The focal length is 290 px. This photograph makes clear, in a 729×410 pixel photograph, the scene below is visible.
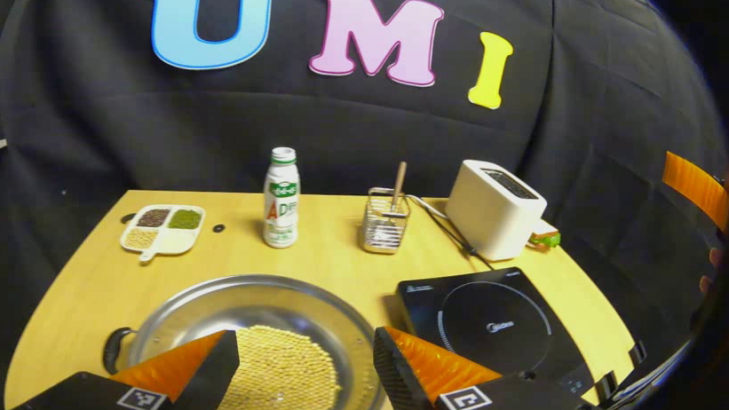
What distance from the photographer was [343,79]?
652 millimetres

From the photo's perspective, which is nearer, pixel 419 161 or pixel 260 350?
pixel 260 350

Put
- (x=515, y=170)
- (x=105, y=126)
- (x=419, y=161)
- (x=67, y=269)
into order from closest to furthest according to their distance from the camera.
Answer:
(x=67, y=269) → (x=105, y=126) → (x=419, y=161) → (x=515, y=170)

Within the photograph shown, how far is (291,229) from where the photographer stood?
1.653ft

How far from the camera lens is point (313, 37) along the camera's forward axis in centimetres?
56.5

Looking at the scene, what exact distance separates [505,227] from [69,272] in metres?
0.822

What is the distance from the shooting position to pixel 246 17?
474mm

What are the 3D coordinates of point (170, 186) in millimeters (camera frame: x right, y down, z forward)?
(-513, -57, 628)

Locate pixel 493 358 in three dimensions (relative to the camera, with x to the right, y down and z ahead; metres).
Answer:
(0.176, 0.213, 0.286)

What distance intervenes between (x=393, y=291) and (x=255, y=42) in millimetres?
657

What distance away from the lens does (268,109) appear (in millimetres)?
633

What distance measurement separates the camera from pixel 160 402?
5.0 cm

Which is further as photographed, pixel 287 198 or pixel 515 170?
pixel 515 170

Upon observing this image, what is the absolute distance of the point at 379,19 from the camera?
0.581 m

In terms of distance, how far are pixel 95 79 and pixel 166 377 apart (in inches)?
29.97

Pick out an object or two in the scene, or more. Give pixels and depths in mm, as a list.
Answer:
- toaster [495,208]: 538 mm
- cooktop [493,324]: 337 mm

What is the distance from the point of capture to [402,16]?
23.26 inches

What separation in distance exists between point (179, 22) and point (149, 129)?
31.4cm
